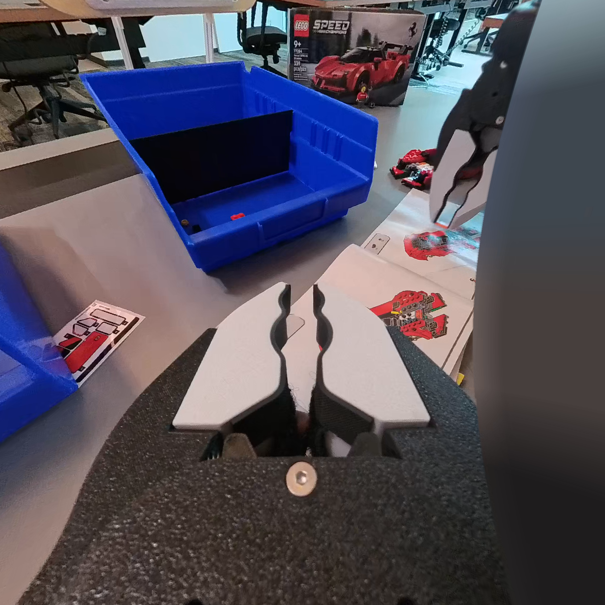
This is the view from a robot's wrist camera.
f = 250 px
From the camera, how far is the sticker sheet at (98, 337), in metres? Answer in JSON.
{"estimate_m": 0.204}

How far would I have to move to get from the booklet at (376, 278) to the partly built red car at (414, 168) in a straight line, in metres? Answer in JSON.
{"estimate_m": 0.255}

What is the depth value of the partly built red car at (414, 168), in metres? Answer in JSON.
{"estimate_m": 0.382}

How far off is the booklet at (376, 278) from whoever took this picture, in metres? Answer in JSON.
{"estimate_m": 0.230}

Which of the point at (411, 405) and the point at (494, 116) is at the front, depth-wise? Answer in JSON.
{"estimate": "point at (411, 405)"}

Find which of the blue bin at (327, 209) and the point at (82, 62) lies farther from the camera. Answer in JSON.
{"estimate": "point at (82, 62)"}

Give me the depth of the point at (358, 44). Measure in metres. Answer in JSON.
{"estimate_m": 0.517}

